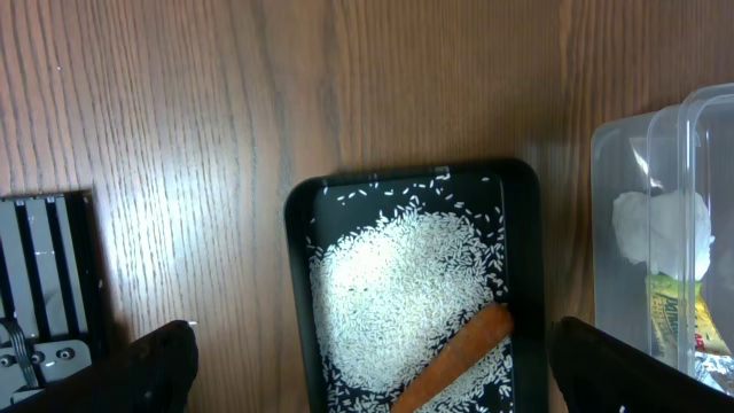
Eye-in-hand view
(1) Relative to the hand, does the black stand @ (46, 288) fall on the left or right?
Solution: left
(2) Is the black tray @ (296, 264) to the gripper's left or to its right?
Solution: left
(3) Along the gripper's forward direction, how far do the fingertips have left to the black stand @ (46, 288)? A rough figure will do.
Solution: 14 cm
(4) What depth does the camera see the black tray @ (296, 264) at? A rough figure will do.
Solution: 29 cm
